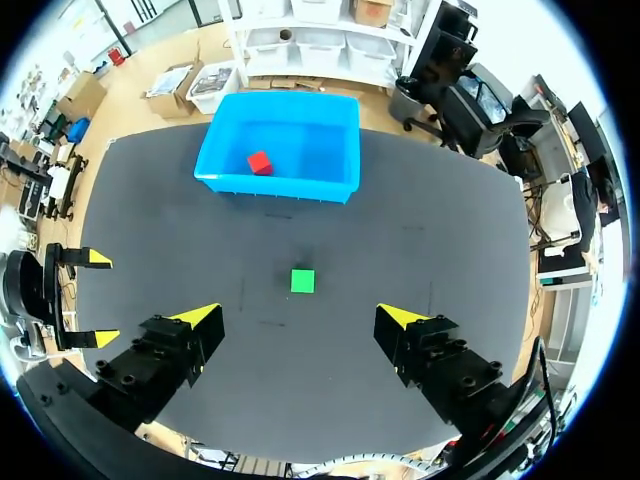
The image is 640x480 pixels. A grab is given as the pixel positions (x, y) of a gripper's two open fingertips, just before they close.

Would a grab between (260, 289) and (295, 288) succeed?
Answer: No

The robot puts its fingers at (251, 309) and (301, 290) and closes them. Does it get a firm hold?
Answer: No

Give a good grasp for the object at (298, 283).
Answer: [[285, 280], [321, 280]]

